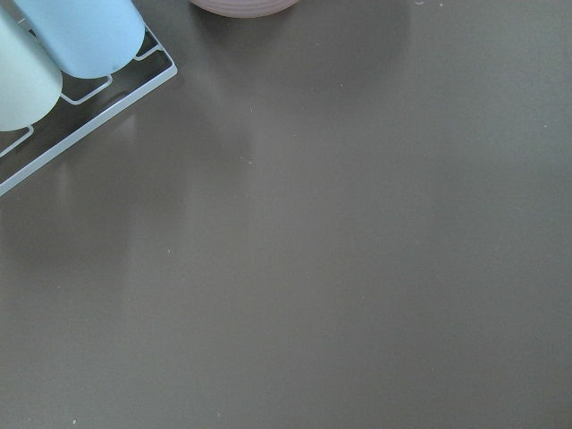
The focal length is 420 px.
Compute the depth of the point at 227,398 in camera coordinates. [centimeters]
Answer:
around 36.2 centimeters
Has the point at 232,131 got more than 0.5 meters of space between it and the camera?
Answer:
no
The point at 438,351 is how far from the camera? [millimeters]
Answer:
around 371 millimeters
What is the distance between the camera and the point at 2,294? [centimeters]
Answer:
around 37.3 centimeters
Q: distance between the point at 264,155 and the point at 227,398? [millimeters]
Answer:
around 222 millimeters
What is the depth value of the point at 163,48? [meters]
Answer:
around 0.402 meters
